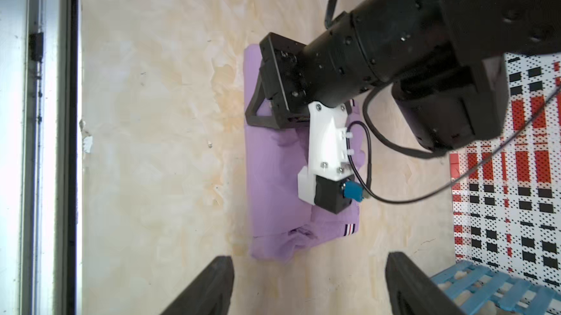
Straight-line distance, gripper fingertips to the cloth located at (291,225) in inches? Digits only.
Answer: 7.5
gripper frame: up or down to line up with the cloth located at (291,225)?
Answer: down
